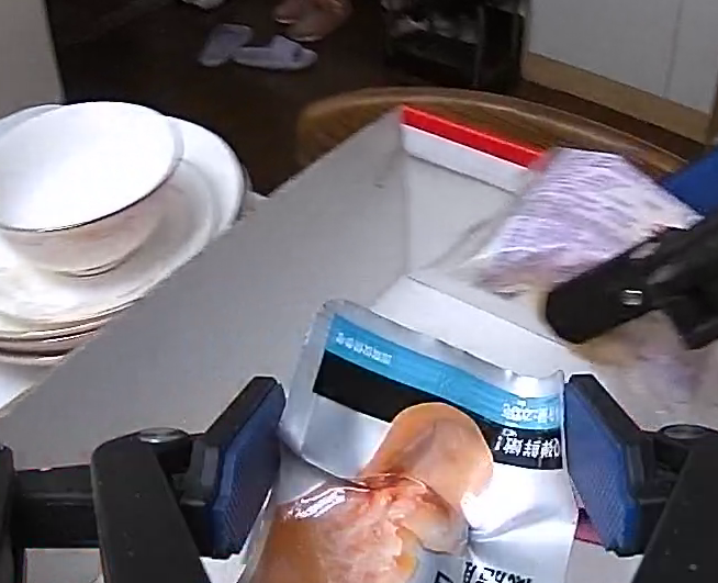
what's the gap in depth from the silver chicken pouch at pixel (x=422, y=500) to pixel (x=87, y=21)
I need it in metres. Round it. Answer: Pixel (x=87, y=21) is farther by 2.4 meters.
